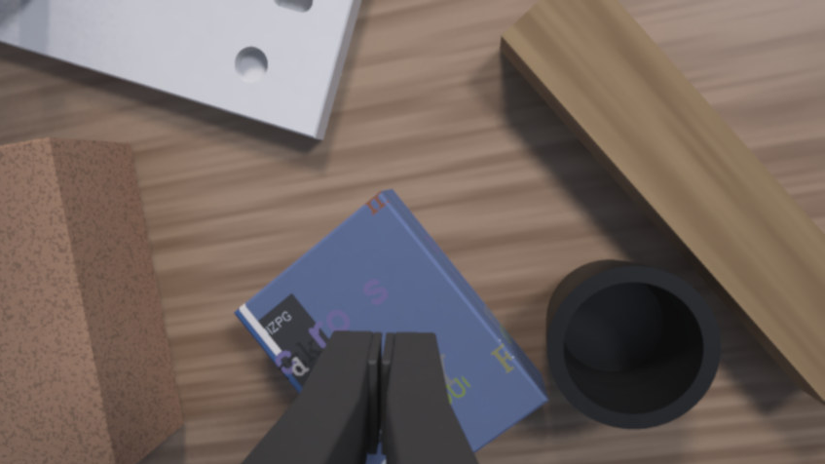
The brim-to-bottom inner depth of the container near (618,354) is 1.0 in.
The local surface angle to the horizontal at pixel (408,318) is 0 deg.
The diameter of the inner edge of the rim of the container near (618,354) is 1.3 in.
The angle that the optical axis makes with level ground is 81 deg.
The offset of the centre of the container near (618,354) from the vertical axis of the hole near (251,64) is 4.8 in.
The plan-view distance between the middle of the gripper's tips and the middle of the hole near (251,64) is 3.3 in.
